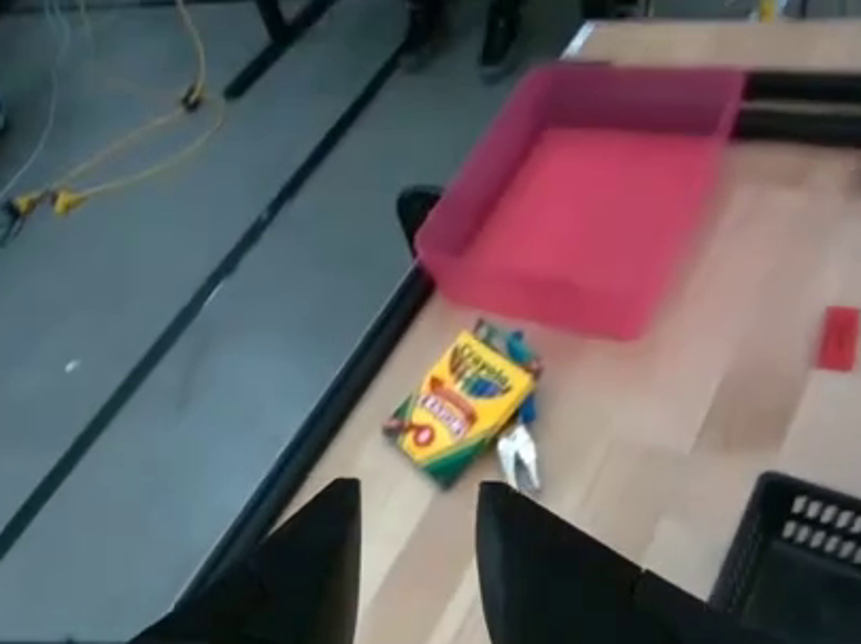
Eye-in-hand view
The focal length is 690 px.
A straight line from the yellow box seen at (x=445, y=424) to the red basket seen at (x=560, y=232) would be 0.226 m long.
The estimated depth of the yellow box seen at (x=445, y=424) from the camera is 0.504 m.
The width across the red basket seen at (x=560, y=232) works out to 0.200 m.
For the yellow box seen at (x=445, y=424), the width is 0.099 m.
